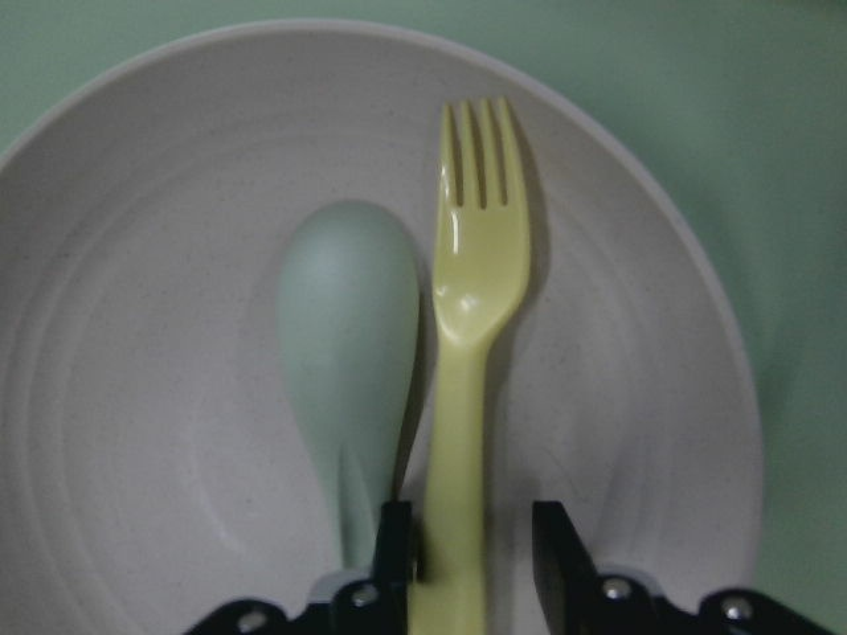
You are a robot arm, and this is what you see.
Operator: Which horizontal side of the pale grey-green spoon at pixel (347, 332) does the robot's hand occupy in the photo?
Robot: right
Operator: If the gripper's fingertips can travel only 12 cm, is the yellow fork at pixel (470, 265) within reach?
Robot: yes
